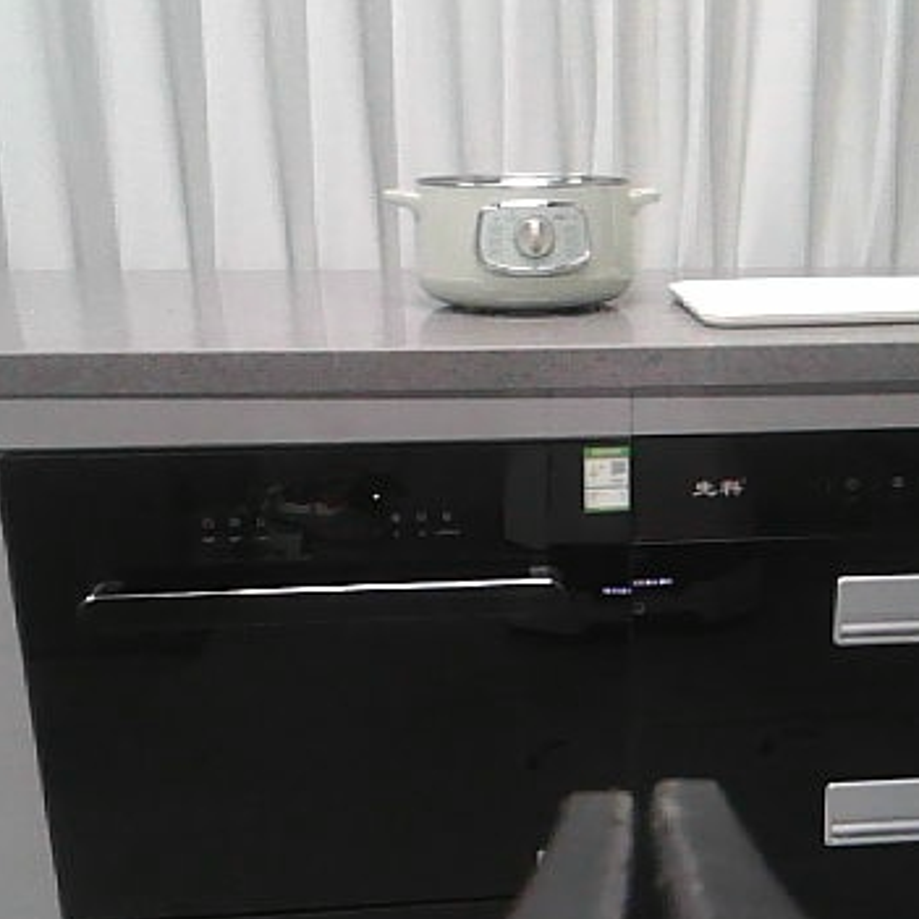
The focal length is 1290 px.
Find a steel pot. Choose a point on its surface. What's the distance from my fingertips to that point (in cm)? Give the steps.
Where the fingertips would meet: pixel (636, 872), depth ≈ 12.0 cm
Steel pot: pixel (509, 242), depth ≈ 132.6 cm
Forward = object depth - fingertip depth = 132.6 - 12.0 = 120.6 cm
Right of the fingertips ≈ -12.8 cm
Down from the fingertips ≈ -34.3 cm
Total distance = sqrt(forward^2 + right^2 + down^2) = sqrt(120.6^2 + (-12.8)^2 + (-34.3)^2) = 126.0 cm
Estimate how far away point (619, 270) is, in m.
1.405
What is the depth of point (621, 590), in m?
1.293
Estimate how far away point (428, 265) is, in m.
1.389
